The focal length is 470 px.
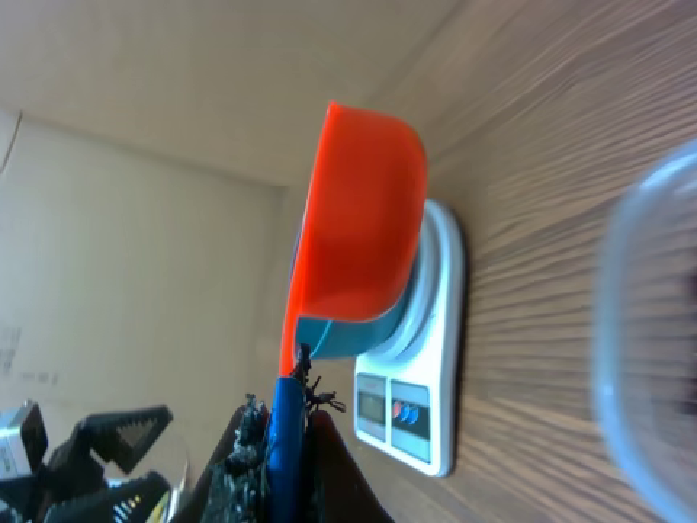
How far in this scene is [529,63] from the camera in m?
0.36

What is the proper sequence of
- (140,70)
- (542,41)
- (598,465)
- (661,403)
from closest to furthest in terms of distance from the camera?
(661,403) < (598,465) < (542,41) < (140,70)

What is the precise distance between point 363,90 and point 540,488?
0.56 m

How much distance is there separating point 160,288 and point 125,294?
8.1 centimetres

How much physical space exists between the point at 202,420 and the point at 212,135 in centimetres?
67.1

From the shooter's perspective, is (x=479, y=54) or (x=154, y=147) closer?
(x=479, y=54)

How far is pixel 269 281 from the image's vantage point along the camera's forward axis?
111.7 cm

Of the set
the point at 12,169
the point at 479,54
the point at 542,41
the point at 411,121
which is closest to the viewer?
the point at 542,41

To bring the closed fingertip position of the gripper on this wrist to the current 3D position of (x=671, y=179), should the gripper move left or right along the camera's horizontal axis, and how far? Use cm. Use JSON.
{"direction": "right", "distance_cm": 11.0}

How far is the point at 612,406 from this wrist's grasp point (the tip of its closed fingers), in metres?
0.11

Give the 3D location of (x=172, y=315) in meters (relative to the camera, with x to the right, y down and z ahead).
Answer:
(-0.427, 0.132, 1.104)

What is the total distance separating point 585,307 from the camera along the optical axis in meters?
0.27

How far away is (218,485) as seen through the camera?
0.06 meters

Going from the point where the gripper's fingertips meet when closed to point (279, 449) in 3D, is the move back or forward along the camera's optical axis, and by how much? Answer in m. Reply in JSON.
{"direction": "back", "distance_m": 0.023}

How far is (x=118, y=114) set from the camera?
2.943 ft

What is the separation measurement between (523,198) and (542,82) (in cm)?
8.4

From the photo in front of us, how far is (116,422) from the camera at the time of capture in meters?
0.41

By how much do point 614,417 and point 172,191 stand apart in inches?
43.53

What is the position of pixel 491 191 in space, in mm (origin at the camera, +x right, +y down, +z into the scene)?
(107, -54, 372)

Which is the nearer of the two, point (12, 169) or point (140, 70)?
point (140, 70)

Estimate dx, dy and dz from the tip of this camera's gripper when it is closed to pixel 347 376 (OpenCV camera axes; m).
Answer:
(0.008, 0.099, 0.456)

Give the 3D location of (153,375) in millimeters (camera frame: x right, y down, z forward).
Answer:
(-467, 273, 1084)

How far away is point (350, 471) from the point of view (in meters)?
0.07

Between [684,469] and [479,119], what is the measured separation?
0.32m

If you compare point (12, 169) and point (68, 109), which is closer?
point (68, 109)

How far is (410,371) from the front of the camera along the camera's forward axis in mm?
381

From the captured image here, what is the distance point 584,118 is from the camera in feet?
0.99
